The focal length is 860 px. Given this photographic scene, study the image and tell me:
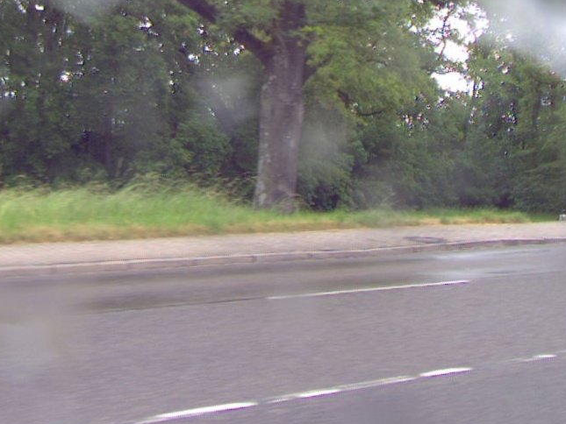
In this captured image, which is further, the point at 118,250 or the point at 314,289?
the point at 118,250

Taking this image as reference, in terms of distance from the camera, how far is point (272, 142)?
2060 centimetres

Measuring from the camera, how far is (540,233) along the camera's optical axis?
1754cm

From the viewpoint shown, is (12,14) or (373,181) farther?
(373,181)

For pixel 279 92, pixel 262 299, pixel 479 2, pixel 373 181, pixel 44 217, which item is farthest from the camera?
pixel 373 181

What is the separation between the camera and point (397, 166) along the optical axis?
78.9m

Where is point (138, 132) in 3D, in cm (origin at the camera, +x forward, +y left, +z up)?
(3359, 574, 298)

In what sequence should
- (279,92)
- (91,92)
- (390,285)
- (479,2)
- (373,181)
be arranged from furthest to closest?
1. (373,181)
2. (479,2)
3. (91,92)
4. (279,92)
5. (390,285)

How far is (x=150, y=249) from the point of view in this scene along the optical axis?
1267cm

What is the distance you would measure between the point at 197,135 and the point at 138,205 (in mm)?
15828

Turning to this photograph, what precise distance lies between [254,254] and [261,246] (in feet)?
1.50

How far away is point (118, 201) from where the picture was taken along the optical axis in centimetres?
1749

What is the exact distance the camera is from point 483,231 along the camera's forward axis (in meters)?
16.8

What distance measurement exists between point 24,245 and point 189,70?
31.2m

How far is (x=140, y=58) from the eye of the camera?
31.4 meters

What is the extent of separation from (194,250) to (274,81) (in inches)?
332

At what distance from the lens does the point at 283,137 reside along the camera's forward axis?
20.7 m

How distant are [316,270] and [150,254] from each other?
7.86ft

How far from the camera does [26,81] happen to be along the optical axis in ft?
100

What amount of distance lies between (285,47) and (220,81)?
20669 millimetres

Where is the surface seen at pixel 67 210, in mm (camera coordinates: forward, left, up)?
(16329, 4170, 2)

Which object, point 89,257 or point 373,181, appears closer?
point 89,257

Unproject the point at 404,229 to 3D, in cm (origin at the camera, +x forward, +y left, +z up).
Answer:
(1684, -221, -28)
